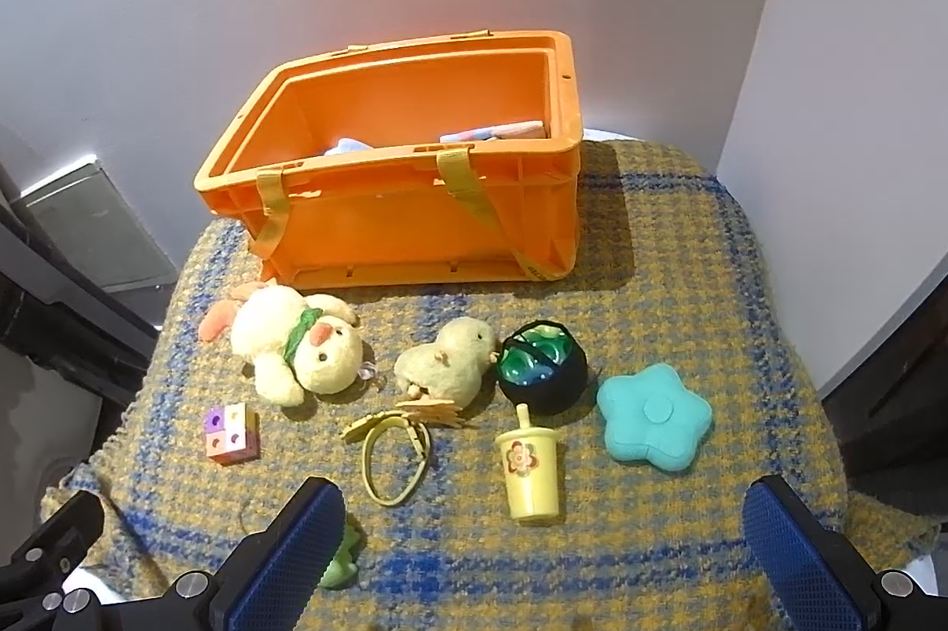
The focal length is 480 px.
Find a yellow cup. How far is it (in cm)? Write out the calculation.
Position in the image: (529, 450)
Endpoints: (527, 405), (527, 522)
Apparent size = 522 - 405 = 117 px
True size ≈ 8.0 cm
Distance from the camera = focal length · true size / apparent size = 480 · 8.0 / 117 = 32.8 cm
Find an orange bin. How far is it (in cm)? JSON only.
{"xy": [411, 209], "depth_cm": 32.5}
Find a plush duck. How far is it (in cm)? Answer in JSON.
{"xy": [298, 341], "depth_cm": 31.4}
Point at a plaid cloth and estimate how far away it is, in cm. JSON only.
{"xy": [638, 599], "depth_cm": 28.6}
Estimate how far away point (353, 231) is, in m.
0.34
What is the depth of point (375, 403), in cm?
34.3
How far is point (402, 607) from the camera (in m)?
0.27
